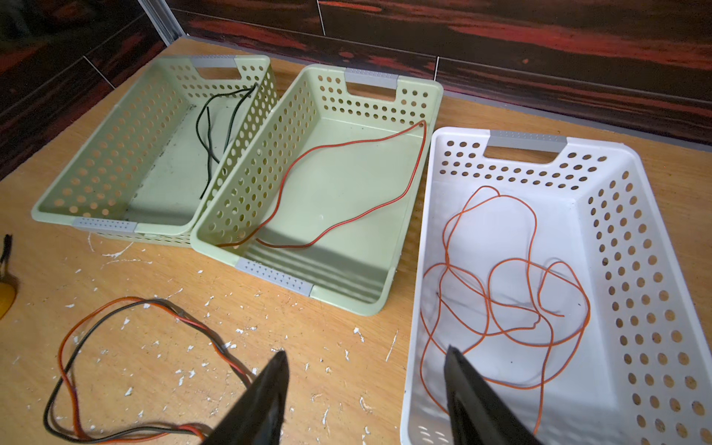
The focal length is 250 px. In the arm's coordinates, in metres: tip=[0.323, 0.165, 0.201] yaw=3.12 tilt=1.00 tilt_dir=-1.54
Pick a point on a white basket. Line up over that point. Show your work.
White basket: at (631, 393)
Where the gripper would land: (375, 369)
Offset right in the image ≈ 0.224 m
Offset up in the image ≈ -0.020 m
Image right, in the arm's axes = (cos(yaw), sin(yaw)) = (cos(3.12), sin(3.12)) = (-1.000, 0.022)
Image up, in the arm's axes = (-sin(yaw), cos(yaw)) = (-0.022, -1.000)
Move = offset right × image right + offset up × image up = 0.224 × (-1.000, 0.022) + (-0.020) × (-0.022, -1.000) = (-0.224, 0.025) m
Goal = tip + move = (0.323, 0.165) + (-0.224, 0.025) = (0.099, 0.190) m
Length of the move = √((-0.224)² + 0.025²) = 0.225 m
Lined up before moving (within 0.02 m)? 0.225 ≥ 0.02, so no
